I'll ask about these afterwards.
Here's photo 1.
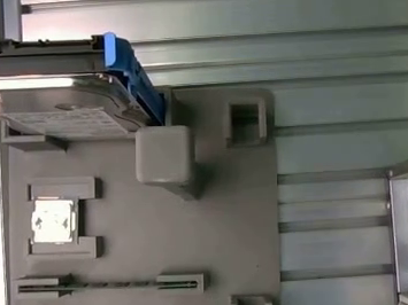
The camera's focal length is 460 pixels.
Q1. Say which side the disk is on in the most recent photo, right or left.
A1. left

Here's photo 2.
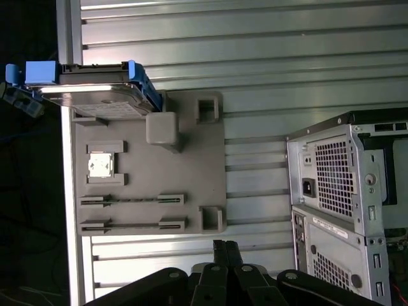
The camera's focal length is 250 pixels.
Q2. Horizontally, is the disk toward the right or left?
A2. left

